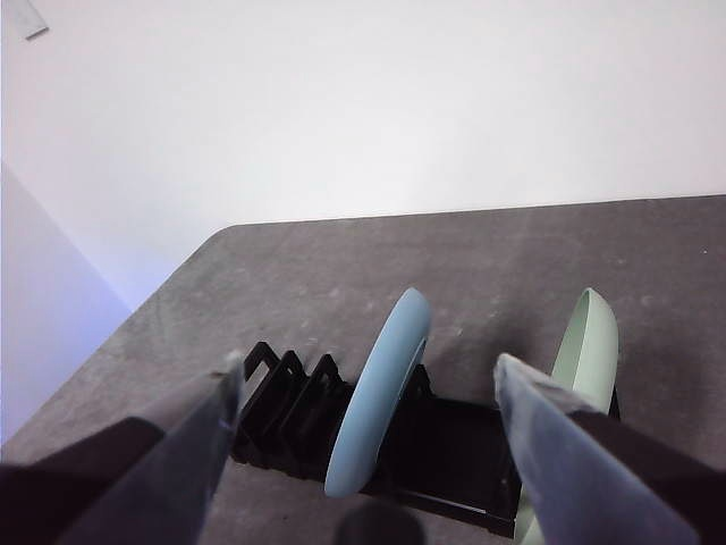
- Straight-line distance, pixel (700, 99) to the sage green plate at (591, 352)?
(A) 28 cm
(B) 44 cm
(C) 11 cm
(D) 17 cm
- B
- Is it the case that pixel (428, 116) is closer to the camera than the sage green plate at (591, 352)?
(A) Yes
(B) No
- B
- From the viewpoint of this shot, is pixel (700, 99) under 24 cm away?
(A) Yes
(B) No
- B
